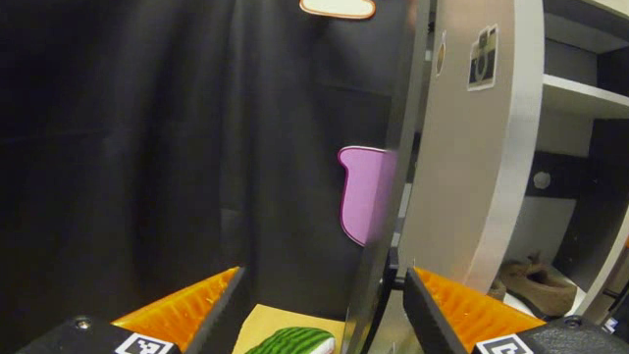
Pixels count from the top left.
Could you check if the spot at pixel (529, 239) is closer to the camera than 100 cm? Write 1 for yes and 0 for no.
1

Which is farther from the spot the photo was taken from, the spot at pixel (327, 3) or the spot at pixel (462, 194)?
The spot at pixel (327, 3)

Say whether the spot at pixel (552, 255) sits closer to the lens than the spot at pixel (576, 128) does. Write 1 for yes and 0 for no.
0

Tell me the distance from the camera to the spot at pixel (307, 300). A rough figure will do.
Approximately 82 cm

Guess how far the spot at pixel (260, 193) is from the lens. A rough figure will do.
Approximately 75 cm

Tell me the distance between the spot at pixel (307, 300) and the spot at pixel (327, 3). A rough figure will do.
Approximately 86 cm

